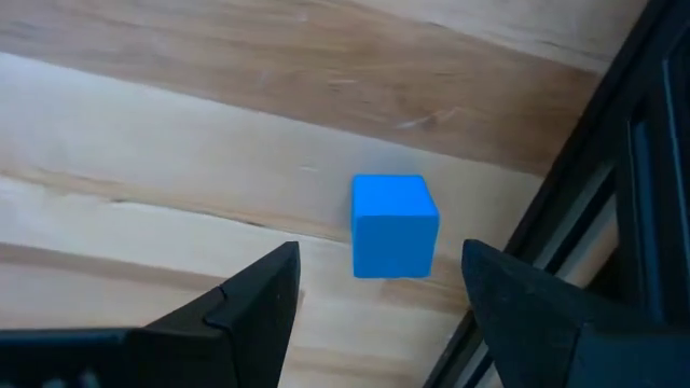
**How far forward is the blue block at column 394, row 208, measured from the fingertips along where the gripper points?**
19mm

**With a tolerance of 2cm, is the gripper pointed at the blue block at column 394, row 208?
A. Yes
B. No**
A. Yes

